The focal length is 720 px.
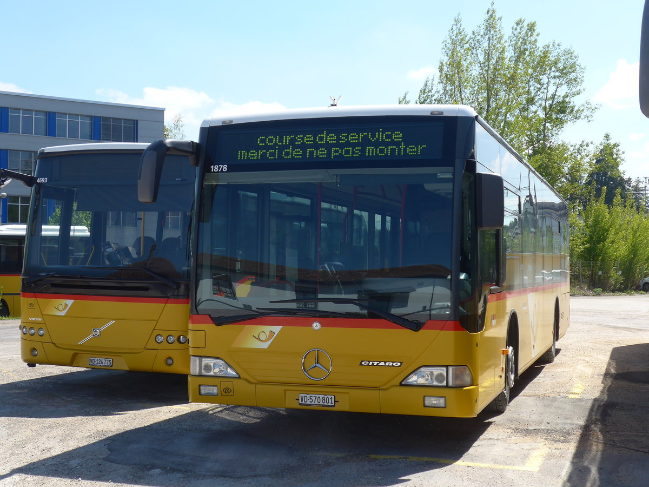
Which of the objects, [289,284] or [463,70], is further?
[463,70]

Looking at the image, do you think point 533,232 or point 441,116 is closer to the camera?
point 441,116

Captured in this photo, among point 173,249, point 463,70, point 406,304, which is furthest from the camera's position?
point 463,70

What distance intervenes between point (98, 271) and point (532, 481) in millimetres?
5623

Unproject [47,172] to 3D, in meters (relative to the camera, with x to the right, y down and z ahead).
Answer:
(-3.55, -0.91, 9.27)

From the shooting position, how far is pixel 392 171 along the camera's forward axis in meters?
6.24

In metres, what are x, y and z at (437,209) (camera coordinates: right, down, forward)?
(0.95, -0.29, 6.10)

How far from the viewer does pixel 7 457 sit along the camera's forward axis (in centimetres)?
614

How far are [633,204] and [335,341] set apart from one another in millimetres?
51185

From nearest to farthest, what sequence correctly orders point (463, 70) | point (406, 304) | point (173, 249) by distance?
1. point (406, 304)
2. point (173, 249)
3. point (463, 70)

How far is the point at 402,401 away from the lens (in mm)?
5996

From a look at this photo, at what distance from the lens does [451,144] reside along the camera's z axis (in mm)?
6172

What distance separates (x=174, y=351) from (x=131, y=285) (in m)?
0.95

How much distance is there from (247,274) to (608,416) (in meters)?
4.44

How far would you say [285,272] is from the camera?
249 inches

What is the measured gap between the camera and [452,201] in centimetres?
608

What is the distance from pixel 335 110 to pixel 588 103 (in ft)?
146

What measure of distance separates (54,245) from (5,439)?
9.70ft

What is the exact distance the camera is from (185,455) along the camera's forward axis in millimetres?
6207

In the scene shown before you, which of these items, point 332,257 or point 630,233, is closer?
point 332,257

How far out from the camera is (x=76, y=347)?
8.84 metres

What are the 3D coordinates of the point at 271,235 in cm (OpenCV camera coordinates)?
(-47, -7, 645)

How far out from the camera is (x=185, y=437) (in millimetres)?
6879
